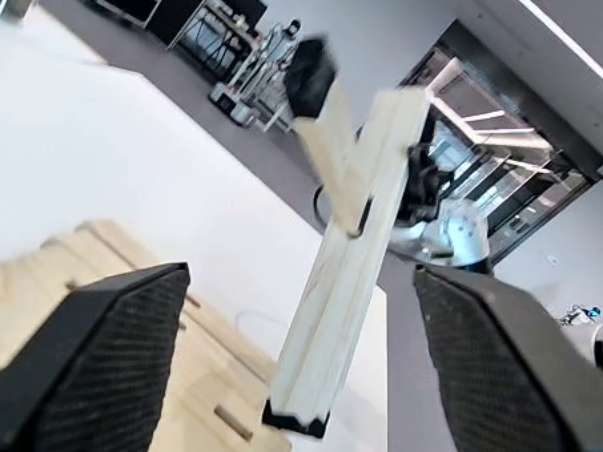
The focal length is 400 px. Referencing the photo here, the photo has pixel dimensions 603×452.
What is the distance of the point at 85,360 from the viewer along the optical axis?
57mm

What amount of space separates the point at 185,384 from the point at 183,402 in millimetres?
15

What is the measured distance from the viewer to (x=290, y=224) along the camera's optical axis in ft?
2.49

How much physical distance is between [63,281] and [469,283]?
28.3 cm

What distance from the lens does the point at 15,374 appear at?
54 millimetres

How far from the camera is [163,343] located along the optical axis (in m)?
0.09

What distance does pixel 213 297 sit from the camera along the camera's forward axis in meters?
0.42

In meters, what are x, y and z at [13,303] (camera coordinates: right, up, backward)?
(-0.173, -0.047, -0.239)

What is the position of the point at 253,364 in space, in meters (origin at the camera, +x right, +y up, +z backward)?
(-0.043, -0.124, -0.351)

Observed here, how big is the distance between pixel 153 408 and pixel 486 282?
0.07m

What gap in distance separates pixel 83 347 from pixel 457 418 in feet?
0.22

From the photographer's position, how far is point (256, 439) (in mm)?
290

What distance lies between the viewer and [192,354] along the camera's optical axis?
12.30 inches

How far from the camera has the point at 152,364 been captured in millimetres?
81

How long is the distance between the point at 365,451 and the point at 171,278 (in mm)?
388

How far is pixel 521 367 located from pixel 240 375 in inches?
12.01

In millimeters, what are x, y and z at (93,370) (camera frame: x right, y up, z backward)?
(-31, -22, -59)

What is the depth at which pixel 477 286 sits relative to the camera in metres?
0.07
